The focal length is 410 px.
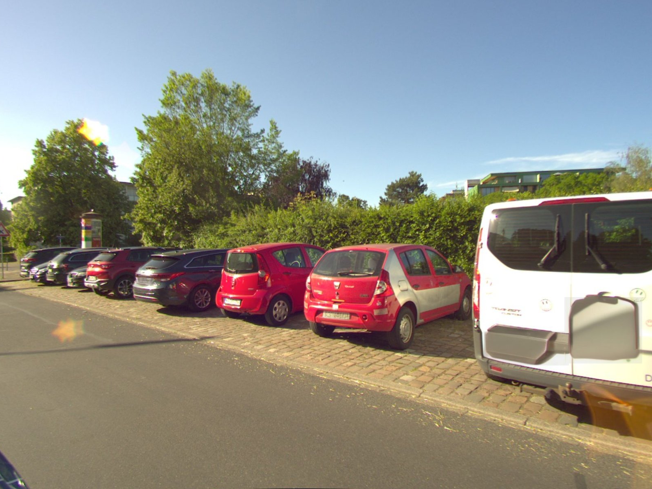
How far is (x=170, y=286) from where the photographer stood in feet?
29.3

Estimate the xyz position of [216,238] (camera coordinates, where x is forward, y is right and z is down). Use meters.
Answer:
(18.75, -5.12, -0.24)

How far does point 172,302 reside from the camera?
895 centimetres

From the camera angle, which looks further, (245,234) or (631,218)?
(245,234)

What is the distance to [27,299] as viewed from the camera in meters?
13.1

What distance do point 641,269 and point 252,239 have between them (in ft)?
48.3

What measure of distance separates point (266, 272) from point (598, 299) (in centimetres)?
540

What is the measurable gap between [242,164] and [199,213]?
3069mm

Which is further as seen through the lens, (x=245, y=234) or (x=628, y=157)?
(x=628, y=157)

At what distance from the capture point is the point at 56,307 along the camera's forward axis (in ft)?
36.4

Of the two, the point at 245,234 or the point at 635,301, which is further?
the point at 245,234

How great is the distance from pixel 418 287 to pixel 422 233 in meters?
6.49

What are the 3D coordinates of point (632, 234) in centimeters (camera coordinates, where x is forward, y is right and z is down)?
(343, 247, -8)

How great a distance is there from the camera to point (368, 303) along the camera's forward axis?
5789 millimetres

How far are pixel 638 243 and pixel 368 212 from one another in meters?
10.2

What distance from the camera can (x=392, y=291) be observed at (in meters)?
5.78

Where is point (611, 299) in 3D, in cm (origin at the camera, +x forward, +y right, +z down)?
(334, 225, 42)

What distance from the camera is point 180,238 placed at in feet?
72.6

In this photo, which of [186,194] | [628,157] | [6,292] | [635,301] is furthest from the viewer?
[628,157]

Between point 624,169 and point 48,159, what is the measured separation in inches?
2846

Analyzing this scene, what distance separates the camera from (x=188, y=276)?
30.5 ft

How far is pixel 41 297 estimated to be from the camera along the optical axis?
1376 cm

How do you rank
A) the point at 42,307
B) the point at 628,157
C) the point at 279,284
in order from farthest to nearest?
the point at 628,157 → the point at 42,307 → the point at 279,284
